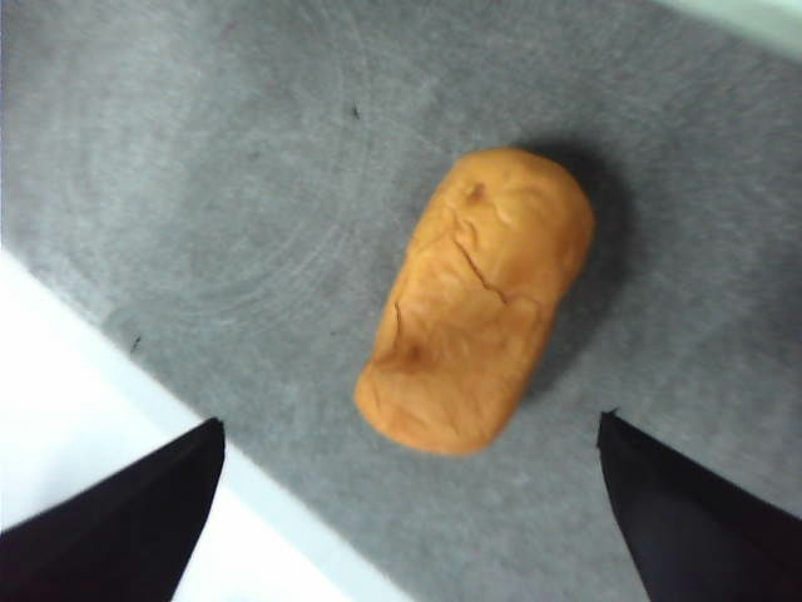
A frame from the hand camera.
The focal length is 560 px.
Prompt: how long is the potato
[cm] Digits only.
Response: 8.8

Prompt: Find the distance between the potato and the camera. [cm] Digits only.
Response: 14.5

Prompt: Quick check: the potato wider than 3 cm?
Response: yes

